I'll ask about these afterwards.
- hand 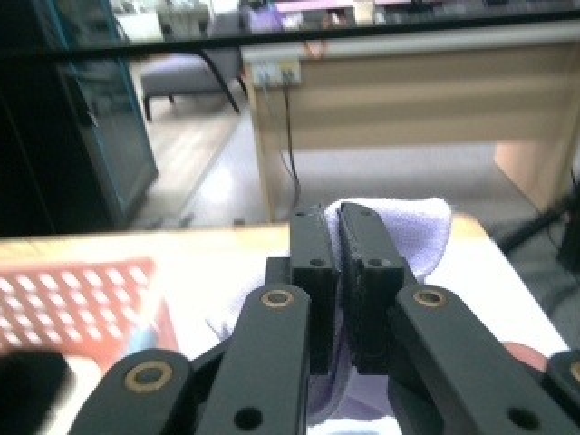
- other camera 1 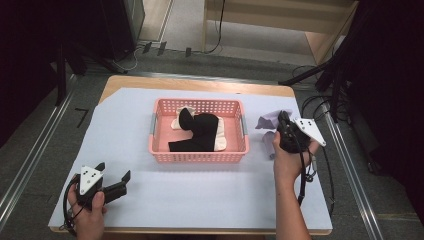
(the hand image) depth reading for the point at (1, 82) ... 117cm
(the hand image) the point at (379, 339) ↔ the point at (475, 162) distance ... 218cm
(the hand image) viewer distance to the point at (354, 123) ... 143cm
